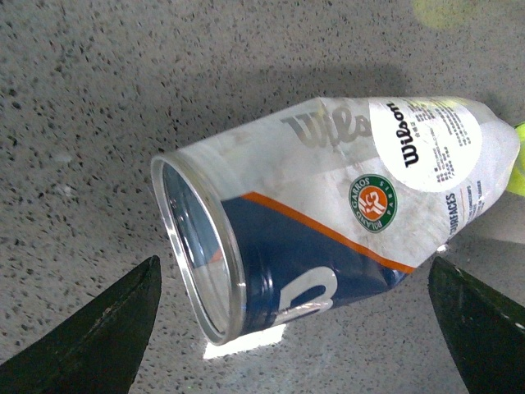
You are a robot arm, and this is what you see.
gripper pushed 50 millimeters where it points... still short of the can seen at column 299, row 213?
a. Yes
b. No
b
